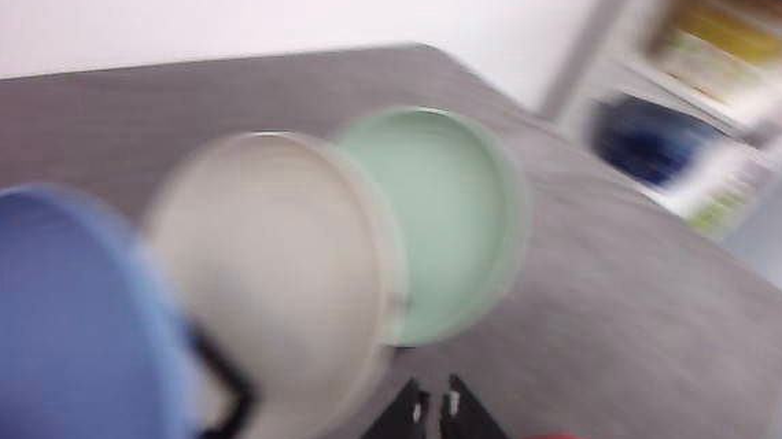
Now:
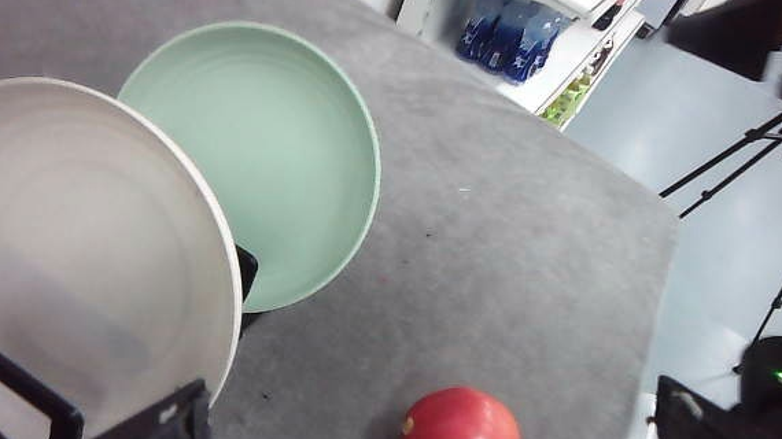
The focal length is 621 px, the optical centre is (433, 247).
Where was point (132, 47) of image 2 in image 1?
[330, 127]
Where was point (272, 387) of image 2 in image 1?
hidden
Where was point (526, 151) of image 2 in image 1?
[658, 246]
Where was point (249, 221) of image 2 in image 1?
[404, 266]
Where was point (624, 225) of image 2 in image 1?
[755, 328]
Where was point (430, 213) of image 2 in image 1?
[557, 287]
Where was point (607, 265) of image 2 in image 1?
[730, 361]
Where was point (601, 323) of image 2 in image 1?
[717, 414]
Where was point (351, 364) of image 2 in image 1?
hidden
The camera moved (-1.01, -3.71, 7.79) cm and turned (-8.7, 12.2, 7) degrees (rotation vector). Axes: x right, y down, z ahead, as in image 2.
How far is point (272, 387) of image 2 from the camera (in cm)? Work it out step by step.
Match in image 1: hidden, so can't triangulate
Depth by eye ≈ 44.1 cm
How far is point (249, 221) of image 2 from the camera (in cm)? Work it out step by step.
Match in image 1: (404, 266)
Lens distortion: small
Without the rotation = (404, 266) rotated by (8.7, -12.2, -7) degrees = (264, 182)
Shift in y = 182 - 221 = -39 px
Pixels from centre = 182 - 247 = -65 px
Depth = (focal length × move down - pixels from centre × move ahead) / shift = (621 × (-3.71) - (-65) × 7.79) / (-39) = (-2303.91 - (-506.35)) / (-39) = -1797.56 / (-39) = 46.1 cm
